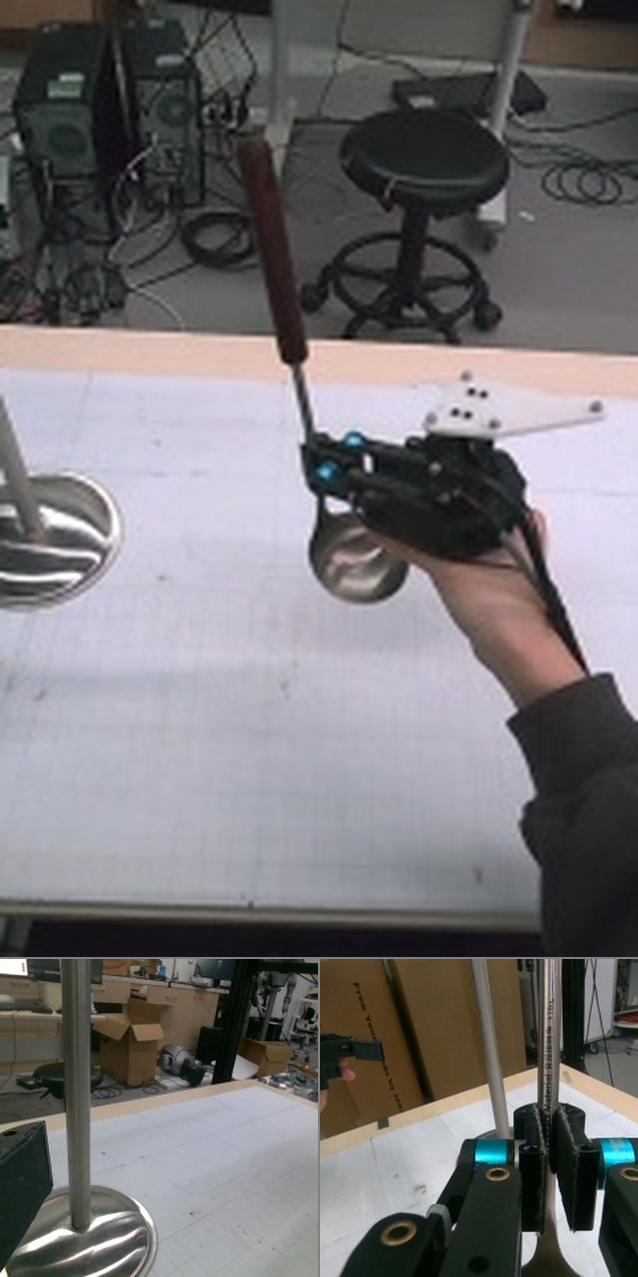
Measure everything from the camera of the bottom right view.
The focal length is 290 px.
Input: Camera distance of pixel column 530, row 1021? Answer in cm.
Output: 223.4 cm
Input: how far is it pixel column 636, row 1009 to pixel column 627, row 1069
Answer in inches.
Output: 36.7 in
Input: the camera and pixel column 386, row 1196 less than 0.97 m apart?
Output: yes
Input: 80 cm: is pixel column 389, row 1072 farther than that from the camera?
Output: yes
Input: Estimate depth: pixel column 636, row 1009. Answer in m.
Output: 2.591 m
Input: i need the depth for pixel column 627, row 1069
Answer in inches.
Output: 81.4 in
